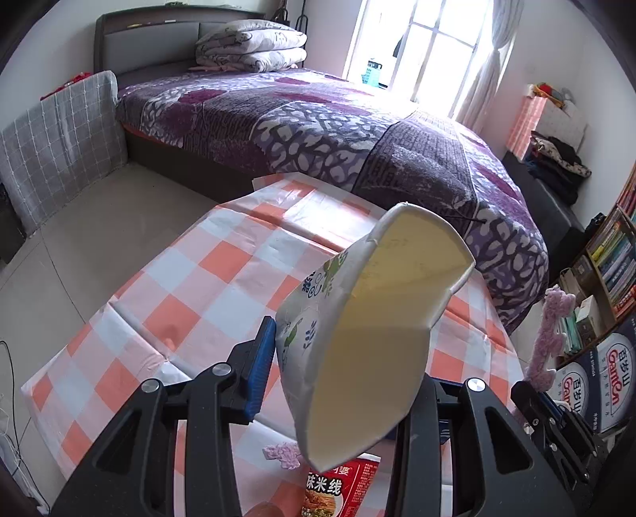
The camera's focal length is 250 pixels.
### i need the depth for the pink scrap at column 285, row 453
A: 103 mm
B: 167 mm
B

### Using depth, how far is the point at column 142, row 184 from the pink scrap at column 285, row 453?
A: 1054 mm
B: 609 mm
A

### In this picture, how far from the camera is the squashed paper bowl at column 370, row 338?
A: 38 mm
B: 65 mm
B

